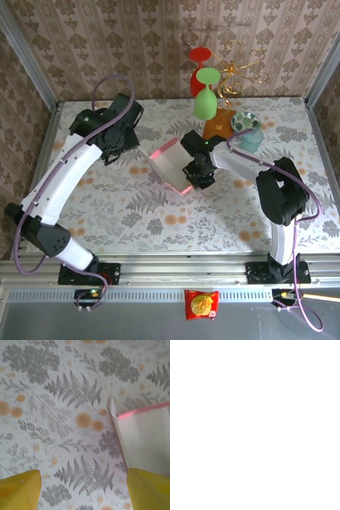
lateral delta fingertips to the box seen at (x=151, y=439)
I need it in centimetres. A rough figure will do.
=> Probably 19 centimetres to the right.
distance camera the box seen at (x=151, y=439)
I need it in centimetres. A rough figure will do.
=> Its depth is about 38 centimetres.
